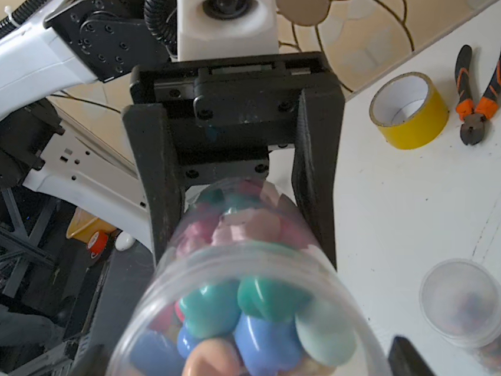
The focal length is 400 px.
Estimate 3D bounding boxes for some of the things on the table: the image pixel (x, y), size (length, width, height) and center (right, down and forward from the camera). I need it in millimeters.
1. yellow tape roll: [408, 110]; [89, 86, 45]; [216, -102, 547] mm

